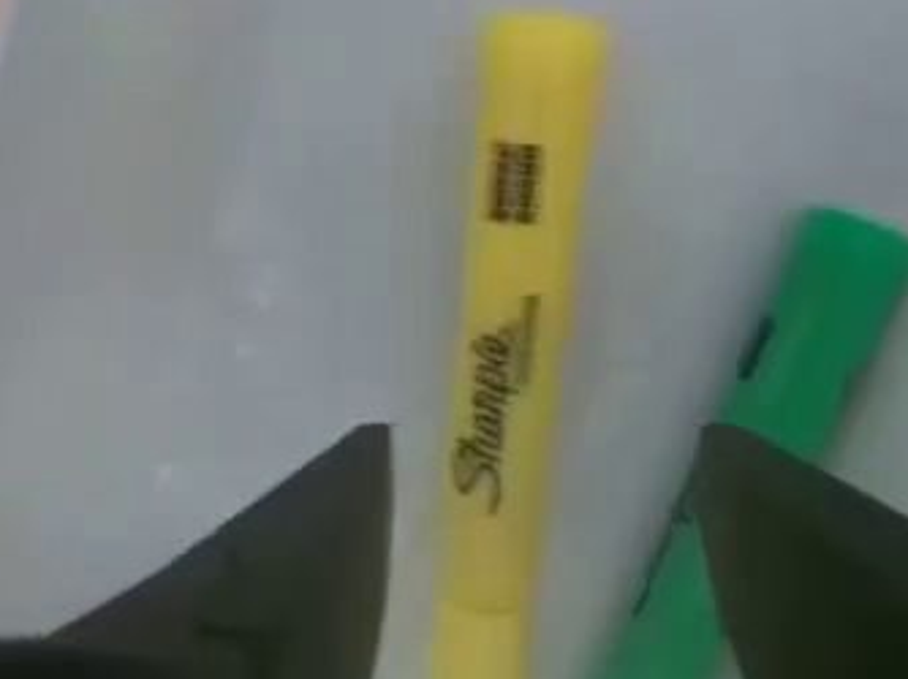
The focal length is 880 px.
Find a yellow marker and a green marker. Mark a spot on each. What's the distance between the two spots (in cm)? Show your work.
Yellow marker: at (545, 47), depth ≈ 13.2 cm
Green marker: at (852, 256), depth ≈ 14.7 cm
Gap in the image plane ≈ 6.1 cm
Depth gap = 14.7 − 13.2 = 1.5 cm
Straight-line distance = √(gap in the image plane² + depth gap²) = √(6.1² + 1.5²) = 6.3 cm
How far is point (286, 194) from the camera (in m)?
0.154
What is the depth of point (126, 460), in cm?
16.0
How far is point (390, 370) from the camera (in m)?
0.161
